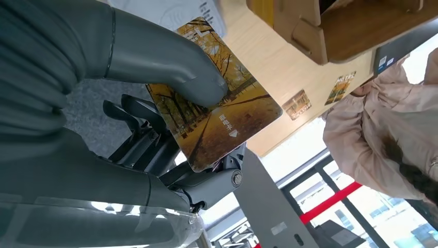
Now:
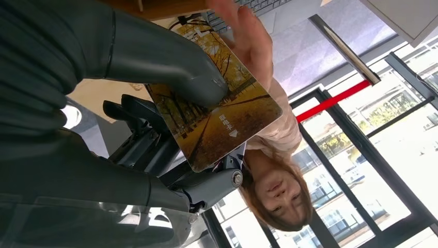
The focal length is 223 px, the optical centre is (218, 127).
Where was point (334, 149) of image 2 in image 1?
out of view
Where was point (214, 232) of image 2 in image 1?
out of view
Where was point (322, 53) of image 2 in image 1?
out of view
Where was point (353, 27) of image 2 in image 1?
out of view
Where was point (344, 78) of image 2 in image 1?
out of view
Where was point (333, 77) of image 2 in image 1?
out of view
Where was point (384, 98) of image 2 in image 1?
out of view
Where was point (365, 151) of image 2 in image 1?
out of view
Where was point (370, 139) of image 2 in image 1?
out of view
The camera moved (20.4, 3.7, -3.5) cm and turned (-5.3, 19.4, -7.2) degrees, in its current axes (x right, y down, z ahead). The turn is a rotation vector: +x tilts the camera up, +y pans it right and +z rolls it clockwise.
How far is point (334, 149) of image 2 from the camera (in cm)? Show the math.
Match in image 1: out of view, so can't triangulate
Estimated depth ≈ 320.1 cm
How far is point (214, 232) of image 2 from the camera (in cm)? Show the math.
Match in image 1: out of view, so can't triangulate
Estimated depth ≈ 304.0 cm
